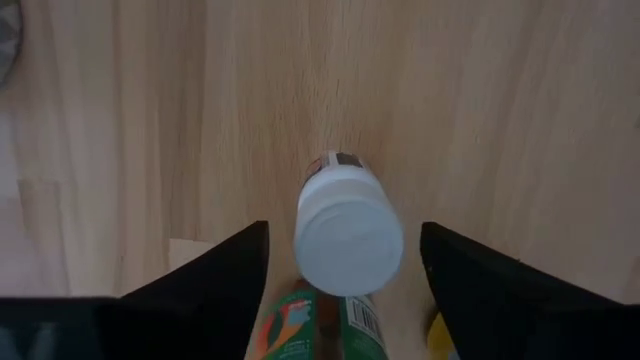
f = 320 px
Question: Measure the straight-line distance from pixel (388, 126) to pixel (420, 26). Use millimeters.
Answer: Straight line: 46 mm.

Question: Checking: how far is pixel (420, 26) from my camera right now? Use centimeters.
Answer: Its depth is about 14.2 cm.

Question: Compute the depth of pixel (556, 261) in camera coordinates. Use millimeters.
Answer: 174 mm or so.

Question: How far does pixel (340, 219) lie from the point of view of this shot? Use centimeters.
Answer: Pixel (340, 219) sits about 9.2 cm away.

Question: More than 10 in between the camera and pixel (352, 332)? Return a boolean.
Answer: false

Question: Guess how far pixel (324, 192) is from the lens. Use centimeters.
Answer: Its depth is about 9.9 cm.

